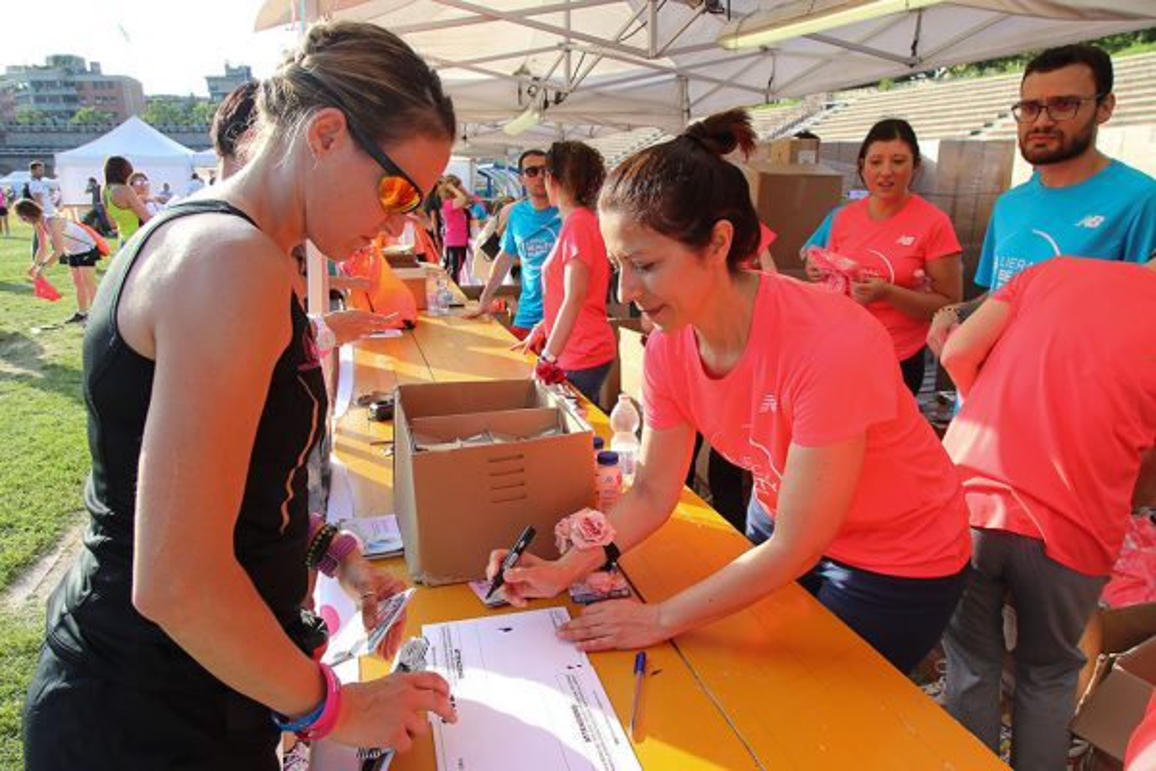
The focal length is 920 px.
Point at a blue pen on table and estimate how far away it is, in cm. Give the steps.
Pixel: (636, 692)
Opposite edges: (632, 739), (640, 652)
Span in the image = sqrt((640 - 632)^2 + (739 - 652)^2) = 87 px
True span ≈ 12.2 cm
Distance = focal length * true span / span in the image = 920 * 12.2 / 87 = 129.0 cm
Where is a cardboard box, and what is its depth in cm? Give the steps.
Pixel: (484, 473)
Opposite edges: (405, 540), (563, 405)
Span in the image = sqrt((563 - 405)^2 + (540 - 405)^2) = 208 px
True span ≈ 33.8 cm
Distance = focal length * true span / span in the image = 920 * 33.8 / 208 = 149.5 cm
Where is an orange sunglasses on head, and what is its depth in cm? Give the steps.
Pixel: (392, 180)
Opposite edges: (345, 116), (411, 211)
Span in the image = sqrt((411 - 345)^2 + (211 - 116)^2) = 116 px
True span ≈ 13.0 cm
Distance = focal length * true span / span in the image = 920 * 13.0 / 116 = 103.1 cm
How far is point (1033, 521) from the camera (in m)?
1.635
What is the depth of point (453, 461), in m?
1.425
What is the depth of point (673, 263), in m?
1.409
